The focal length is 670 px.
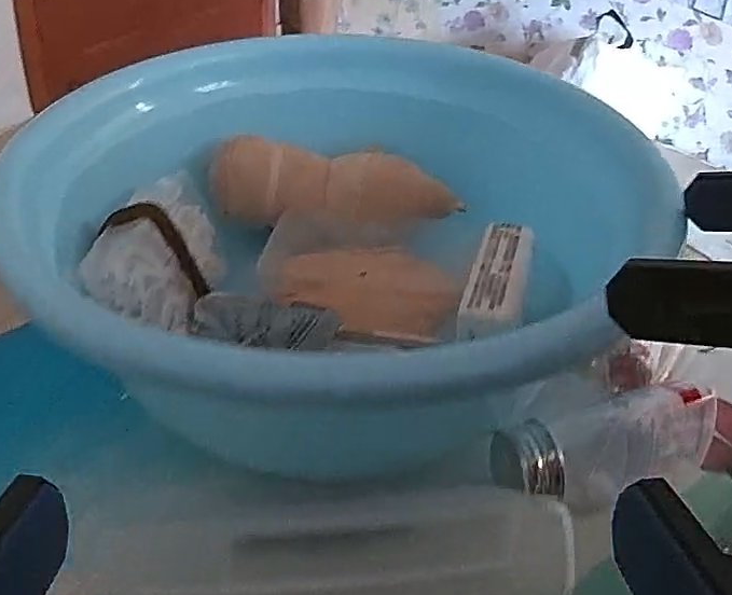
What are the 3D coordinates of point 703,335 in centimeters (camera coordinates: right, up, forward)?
(7.2, -0.8, 12.9)

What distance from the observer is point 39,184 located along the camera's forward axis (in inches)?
8.55

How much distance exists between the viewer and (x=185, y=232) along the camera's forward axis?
0.276 m

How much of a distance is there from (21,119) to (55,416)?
1530 mm

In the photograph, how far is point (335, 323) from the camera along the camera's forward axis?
0.242 meters

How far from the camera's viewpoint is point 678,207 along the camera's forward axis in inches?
7.83

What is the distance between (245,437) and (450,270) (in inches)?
5.67

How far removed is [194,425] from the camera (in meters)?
0.190

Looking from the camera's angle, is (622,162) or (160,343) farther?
(622,162)

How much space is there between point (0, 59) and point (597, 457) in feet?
5.310

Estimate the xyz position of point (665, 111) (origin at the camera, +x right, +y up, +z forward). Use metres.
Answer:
(0.748, 0.458, 1.485)

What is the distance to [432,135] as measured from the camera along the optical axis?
327 mm

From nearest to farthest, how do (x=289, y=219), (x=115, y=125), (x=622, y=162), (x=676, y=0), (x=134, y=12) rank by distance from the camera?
(x=622, y=162)
(x=115, y=125)
(x=289, y=219)
(x=676, y=0)
(x=134, y=12)

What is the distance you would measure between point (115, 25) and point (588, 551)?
1744mm

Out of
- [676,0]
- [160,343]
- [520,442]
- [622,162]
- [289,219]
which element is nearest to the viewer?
[160,343]

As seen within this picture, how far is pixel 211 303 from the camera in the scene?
24.7 centimetres

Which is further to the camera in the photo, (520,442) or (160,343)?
(520,442)

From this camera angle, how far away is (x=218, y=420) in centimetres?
17.6

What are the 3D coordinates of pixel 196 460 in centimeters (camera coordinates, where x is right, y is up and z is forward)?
(-6.1, -5.9, 23.0)

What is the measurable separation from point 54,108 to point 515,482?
0.745ft

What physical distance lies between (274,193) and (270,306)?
0.079 m

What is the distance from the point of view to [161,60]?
0.291 metres

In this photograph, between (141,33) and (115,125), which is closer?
(115,125)
